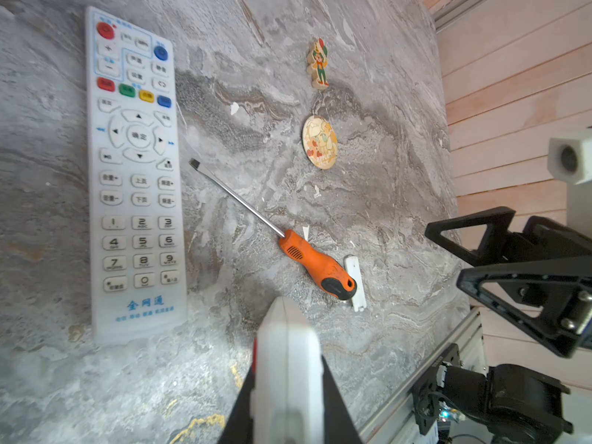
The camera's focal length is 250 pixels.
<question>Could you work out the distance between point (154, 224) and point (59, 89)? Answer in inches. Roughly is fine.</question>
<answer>Roughly 4 inches.</answer>
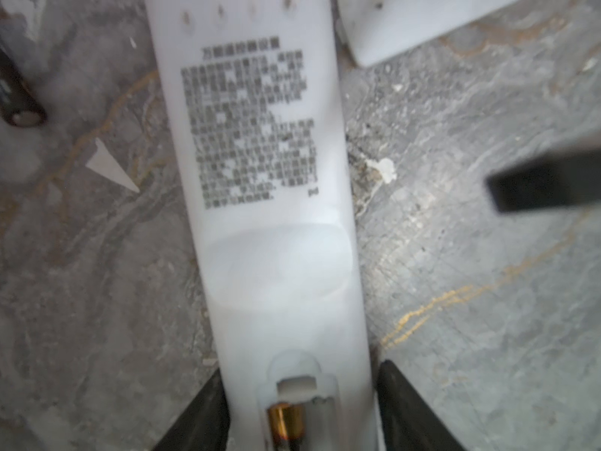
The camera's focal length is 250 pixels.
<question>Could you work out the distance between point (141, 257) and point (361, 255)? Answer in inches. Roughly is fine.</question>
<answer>Roughly 3 inches.</answer>
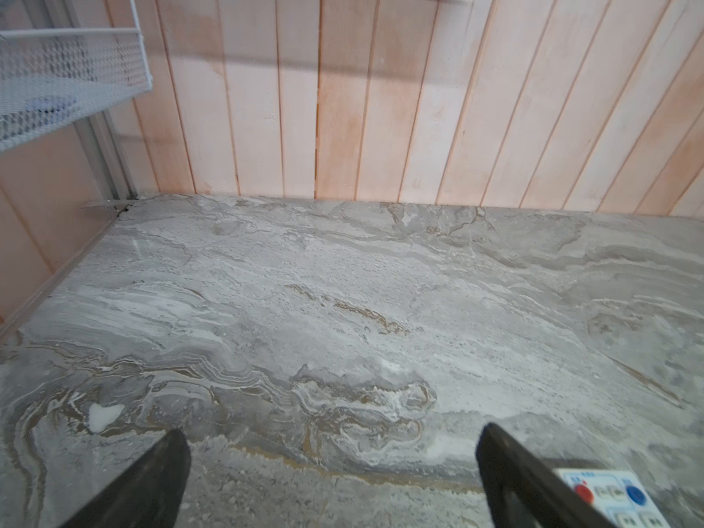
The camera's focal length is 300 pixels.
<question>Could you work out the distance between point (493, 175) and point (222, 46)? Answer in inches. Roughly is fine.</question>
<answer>Roughly 17 inches.</answer>
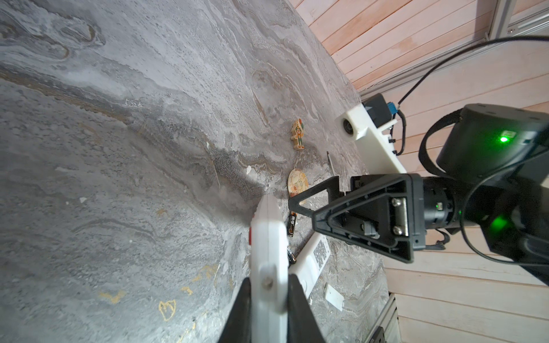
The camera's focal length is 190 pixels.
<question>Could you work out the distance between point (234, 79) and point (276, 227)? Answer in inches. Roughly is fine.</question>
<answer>Roughly 9 inches.</answer>
